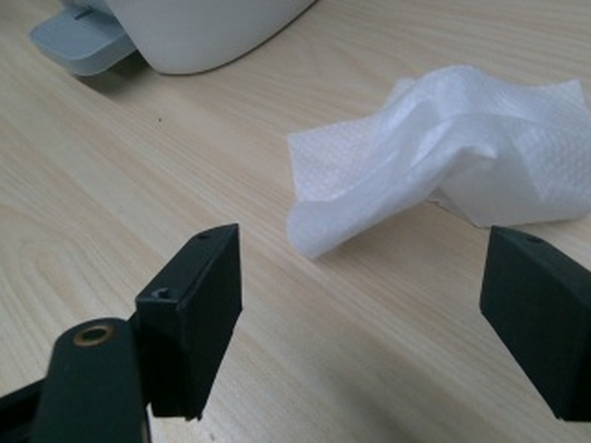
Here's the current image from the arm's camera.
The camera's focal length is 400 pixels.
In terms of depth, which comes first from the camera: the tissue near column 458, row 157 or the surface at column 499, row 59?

the tissue near column 458, row 157

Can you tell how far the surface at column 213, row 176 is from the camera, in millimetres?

around 196 millimetres

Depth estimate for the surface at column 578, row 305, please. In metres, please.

around 0.064 metres

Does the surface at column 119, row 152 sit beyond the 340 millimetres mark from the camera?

no

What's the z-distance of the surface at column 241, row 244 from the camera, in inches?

around 6.7 inches

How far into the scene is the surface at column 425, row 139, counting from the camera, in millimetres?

around 126 millimetres

